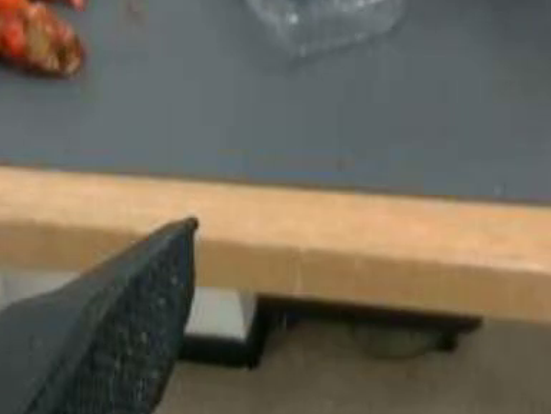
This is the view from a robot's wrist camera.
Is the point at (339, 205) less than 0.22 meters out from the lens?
No.
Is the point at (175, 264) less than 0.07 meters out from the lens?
No.
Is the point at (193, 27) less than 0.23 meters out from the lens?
No.
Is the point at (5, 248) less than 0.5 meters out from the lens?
Yes.
